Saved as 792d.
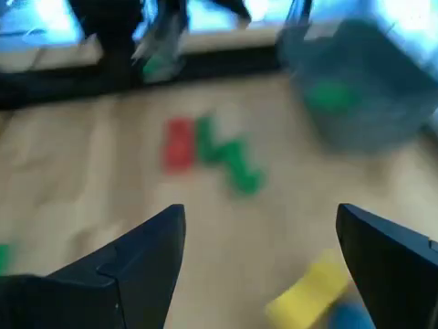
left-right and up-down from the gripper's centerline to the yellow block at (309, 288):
4.8 centimetres to the right; 12.2 centimetres down
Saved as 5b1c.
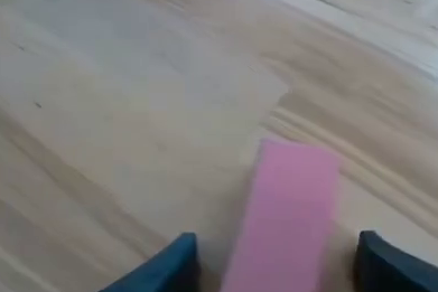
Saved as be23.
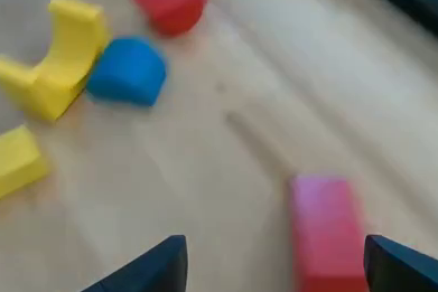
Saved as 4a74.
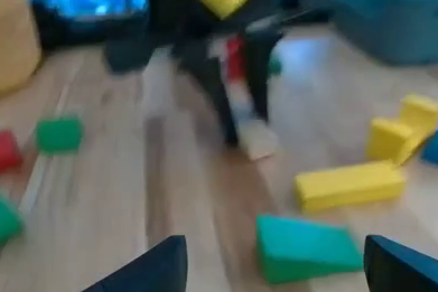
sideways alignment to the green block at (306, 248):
2.2 centimetres to the right
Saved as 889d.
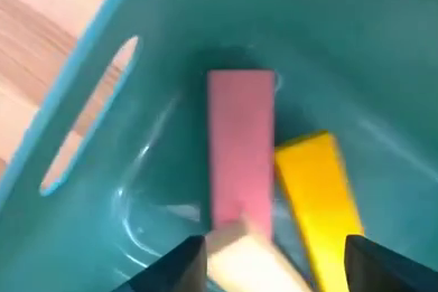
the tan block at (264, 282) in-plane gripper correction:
0.3 centimetres to the left; 2.6 centimetres down
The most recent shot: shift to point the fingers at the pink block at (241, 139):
1.2 centimetres to the left; 2.6 centimetres up
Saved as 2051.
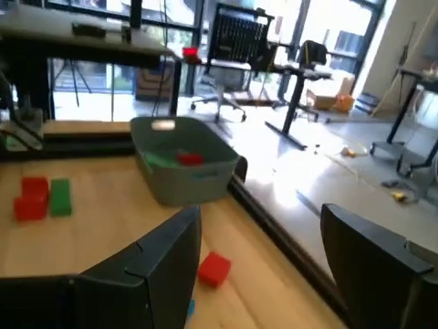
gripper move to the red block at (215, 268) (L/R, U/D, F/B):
3.5 centimetres to the left; 17.7 centimetres down; 18.5 centimetres forward
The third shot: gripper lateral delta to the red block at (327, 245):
2.2 centimetres to the right
